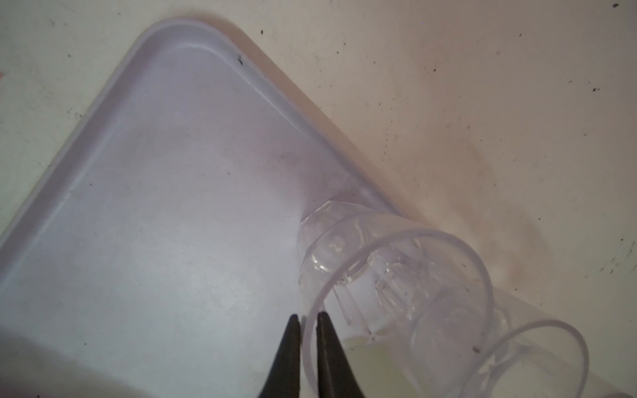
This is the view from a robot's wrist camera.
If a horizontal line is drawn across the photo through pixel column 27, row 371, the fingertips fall above it.
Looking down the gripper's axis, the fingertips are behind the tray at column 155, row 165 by 74 mm.
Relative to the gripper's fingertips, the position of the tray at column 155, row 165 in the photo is higher.
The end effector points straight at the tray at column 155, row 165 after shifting 93 mm left and 42 mm up.
